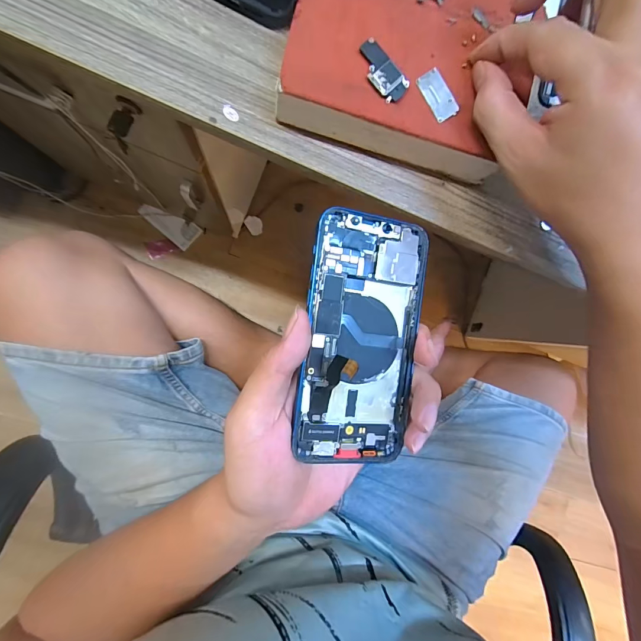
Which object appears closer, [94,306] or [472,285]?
[94,306]

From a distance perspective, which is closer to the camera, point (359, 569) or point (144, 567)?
point (144, 567)

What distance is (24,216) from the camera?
2.884 feet

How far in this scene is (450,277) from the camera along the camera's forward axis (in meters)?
1.122

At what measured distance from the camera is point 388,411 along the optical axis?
0.224m

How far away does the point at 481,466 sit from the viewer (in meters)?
0.459

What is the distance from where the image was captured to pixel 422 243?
0.221 m

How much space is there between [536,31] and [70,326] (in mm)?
404

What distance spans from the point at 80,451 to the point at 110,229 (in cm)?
80.1

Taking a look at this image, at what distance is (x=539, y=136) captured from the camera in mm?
192

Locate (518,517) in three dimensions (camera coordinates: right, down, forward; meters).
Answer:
(0.252, 0.251, 0.455)

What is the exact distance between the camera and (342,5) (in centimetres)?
22.1

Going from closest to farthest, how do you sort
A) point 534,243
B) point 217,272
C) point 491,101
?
1. point 491,101
2. point 534,243
3. point 217,272

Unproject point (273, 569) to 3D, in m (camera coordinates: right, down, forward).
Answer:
(-0.041, 0.219, 0.313)

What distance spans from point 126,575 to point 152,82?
34.4cm

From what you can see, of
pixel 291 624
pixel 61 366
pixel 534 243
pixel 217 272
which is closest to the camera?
pixel 291 624

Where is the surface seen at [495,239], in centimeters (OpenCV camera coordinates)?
(13.7, -6.4, 27.9)

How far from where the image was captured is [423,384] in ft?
0.700

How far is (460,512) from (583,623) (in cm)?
19.1

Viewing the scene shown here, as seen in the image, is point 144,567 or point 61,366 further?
point 61,366

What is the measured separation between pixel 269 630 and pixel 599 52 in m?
0.362

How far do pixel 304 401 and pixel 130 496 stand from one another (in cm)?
26.0

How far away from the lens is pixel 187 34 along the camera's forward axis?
244 millimetres
